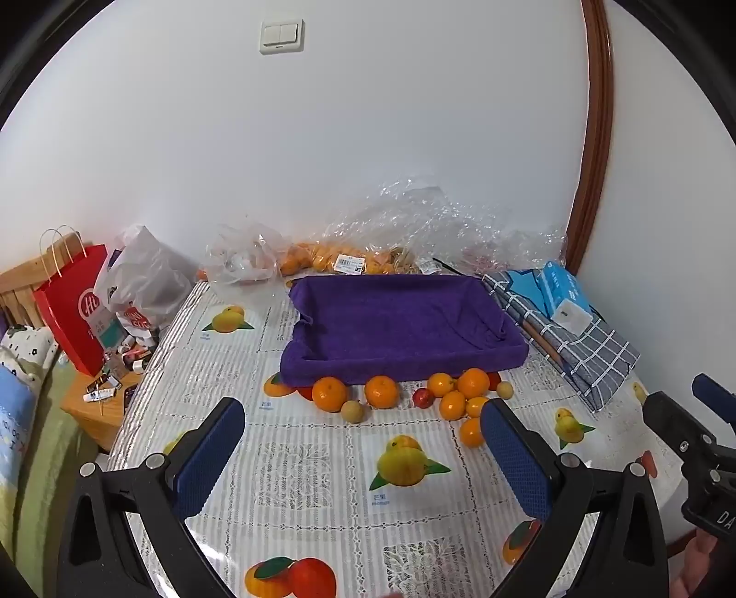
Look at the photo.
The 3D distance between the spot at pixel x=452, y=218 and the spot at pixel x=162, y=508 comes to 0.667 m.
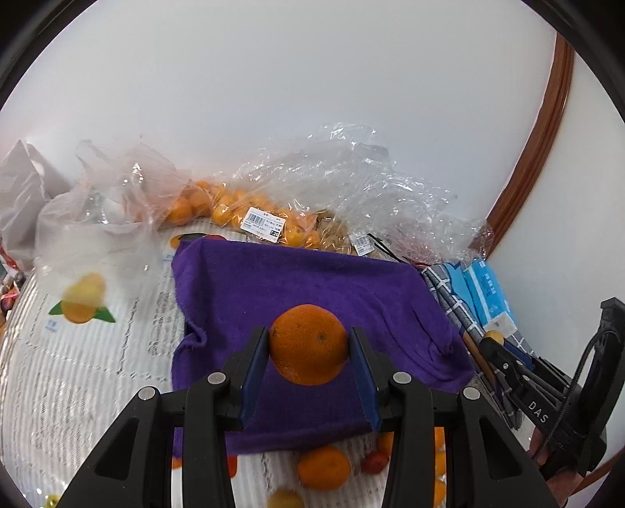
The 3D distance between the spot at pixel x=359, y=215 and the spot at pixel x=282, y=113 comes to 0.216 m.
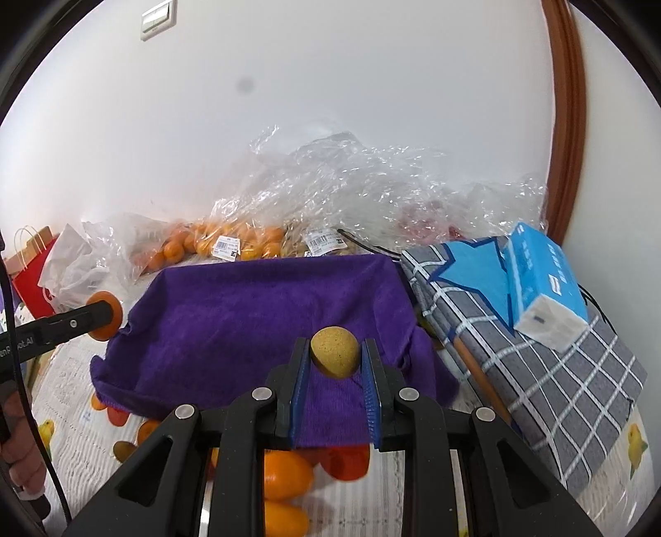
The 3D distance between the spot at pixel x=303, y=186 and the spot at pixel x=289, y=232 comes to 0.083 m.
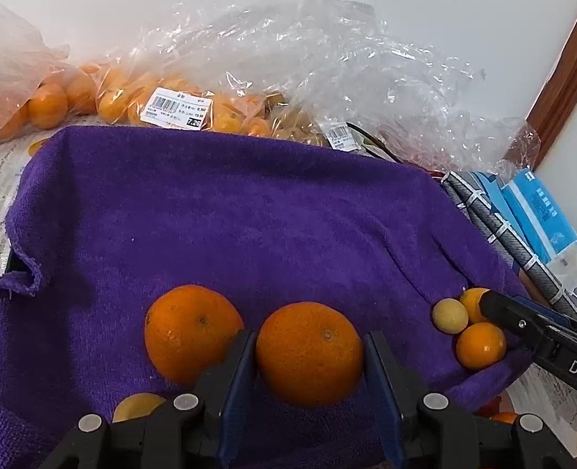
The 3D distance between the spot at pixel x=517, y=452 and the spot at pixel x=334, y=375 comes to 0.063 m.
